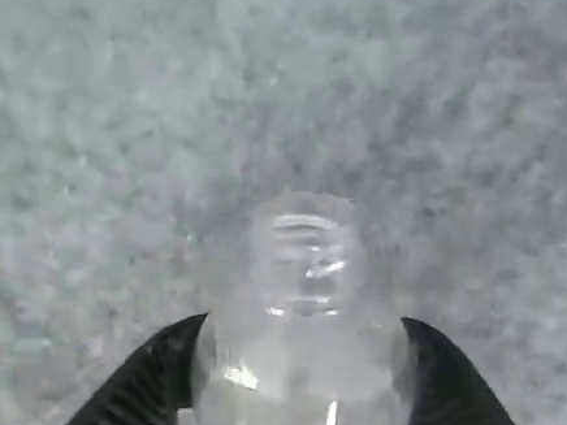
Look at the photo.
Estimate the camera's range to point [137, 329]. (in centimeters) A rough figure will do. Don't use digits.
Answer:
Fifteen centimetres
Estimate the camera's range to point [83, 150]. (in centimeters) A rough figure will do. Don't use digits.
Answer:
Thirteen centimetres
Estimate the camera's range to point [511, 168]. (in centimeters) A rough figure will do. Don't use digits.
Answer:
Thirteen centimetres
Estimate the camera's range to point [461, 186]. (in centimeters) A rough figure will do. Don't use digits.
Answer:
Thirteen centimetres
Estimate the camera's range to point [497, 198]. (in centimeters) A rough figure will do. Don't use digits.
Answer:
Thirteen centimetres
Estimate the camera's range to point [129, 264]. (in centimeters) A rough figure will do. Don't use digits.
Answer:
Fourteen centimetres
